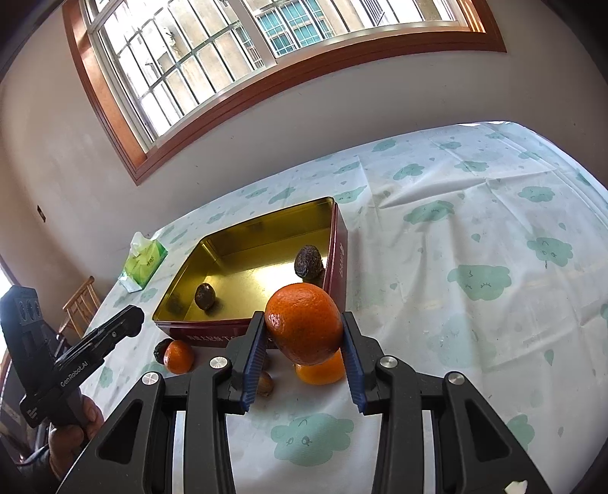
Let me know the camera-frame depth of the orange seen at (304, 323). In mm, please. 97 mm
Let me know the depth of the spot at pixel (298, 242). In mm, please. 331 mm
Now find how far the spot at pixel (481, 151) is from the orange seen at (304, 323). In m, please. 0.472 m
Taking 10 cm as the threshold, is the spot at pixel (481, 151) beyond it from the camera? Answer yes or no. yes
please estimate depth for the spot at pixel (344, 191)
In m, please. 0.393 m
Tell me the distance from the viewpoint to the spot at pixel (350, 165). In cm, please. 47.4 cm
